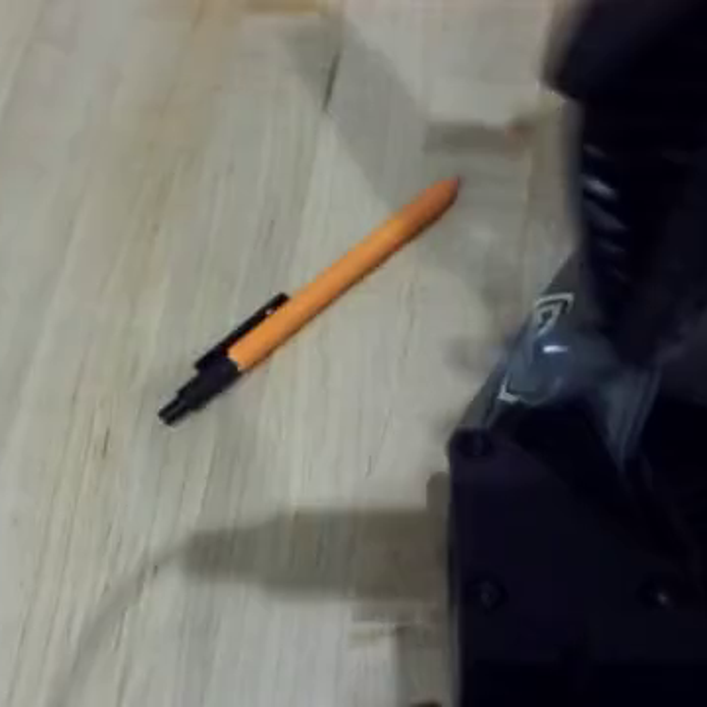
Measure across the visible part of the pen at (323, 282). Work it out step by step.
True span ≈ 14.5 cm
Edge pixels: (159, 416), (452, 179)
Span in pixels = √((452 - 159)² + (416 - 179)²) = 377 px
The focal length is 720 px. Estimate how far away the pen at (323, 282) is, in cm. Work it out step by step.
Distance from the camera = focal length × true span / span in pixels = 720 × 14.5 / 377 = 27.7 cm
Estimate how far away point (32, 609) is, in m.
0.249
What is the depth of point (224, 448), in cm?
26.5
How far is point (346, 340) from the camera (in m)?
0.277
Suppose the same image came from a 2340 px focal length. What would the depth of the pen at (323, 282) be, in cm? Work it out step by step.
Distance from the camera = focal length × true span / span in pixels = 2340 × 14.5 / 377 = 90.0 cm
